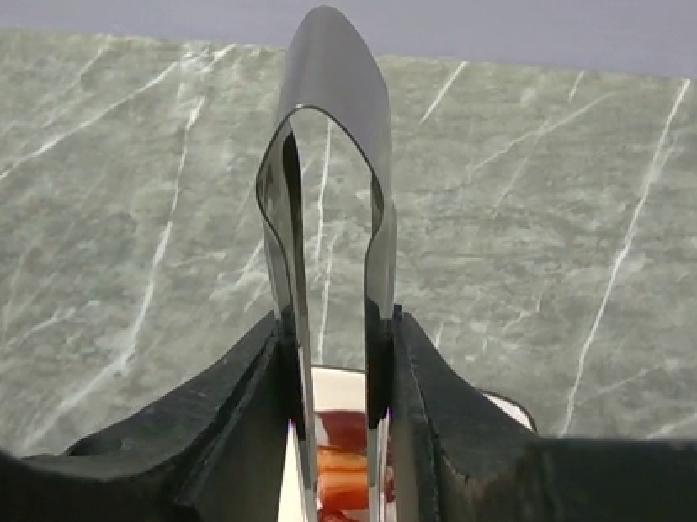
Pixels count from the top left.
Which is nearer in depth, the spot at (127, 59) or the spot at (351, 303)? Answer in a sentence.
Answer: I'd say the spot at (351, 303).
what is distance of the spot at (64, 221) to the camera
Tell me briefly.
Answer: Close to 435 millimeters.
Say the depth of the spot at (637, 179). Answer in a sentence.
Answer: The camera is 398 millimeters from the spot at (637, 179).
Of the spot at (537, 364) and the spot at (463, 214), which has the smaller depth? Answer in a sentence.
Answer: Pretty sure it's the spot at (537, 364).
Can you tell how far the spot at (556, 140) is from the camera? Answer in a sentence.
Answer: The camera is 421 millimeters from the spot at (556, 140).
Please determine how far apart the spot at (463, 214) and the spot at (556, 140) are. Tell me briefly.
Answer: approx 83 millimeters
